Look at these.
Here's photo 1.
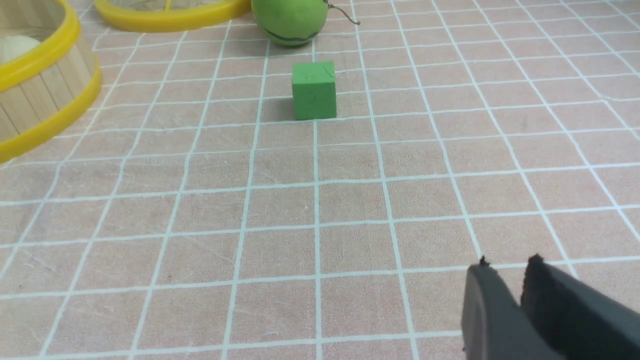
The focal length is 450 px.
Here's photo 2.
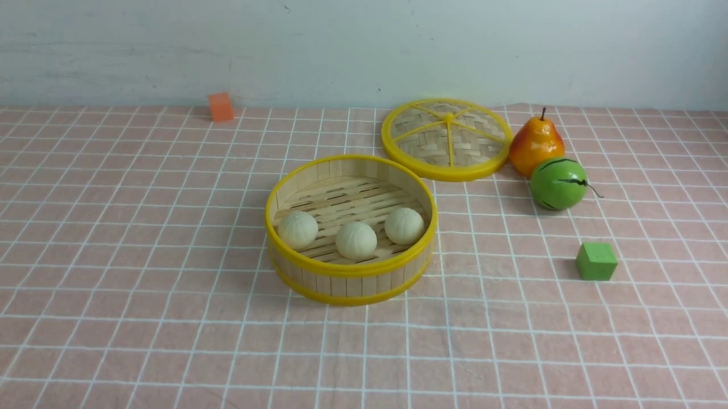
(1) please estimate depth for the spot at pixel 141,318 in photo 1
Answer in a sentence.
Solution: The distance between the camera and the spot at pixel 141,318 in photo 1 comes out to 25.5 cm.
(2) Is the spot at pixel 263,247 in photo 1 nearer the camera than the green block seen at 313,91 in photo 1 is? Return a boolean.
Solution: True
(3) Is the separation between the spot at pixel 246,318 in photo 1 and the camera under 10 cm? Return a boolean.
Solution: False
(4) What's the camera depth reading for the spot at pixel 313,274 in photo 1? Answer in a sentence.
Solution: Relative to the camera, the spot at pixel 313,274 in photo 1 sits at a depth of 27.0 cm.
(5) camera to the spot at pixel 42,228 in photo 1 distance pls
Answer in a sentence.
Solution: From where the picture was taken, the spot at pixel 42,228 in photo 1 is about 30.9 cm away.
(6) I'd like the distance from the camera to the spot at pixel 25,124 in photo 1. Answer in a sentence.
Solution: Along the camera's viewing axis, the spot at pixel 25,124 in photo 1 is 36.2 cm out.
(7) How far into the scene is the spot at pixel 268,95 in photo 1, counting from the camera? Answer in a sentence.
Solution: Looking through the camera, the spot at pixel 268,95 in photo 1 is about 41.4 cm away.
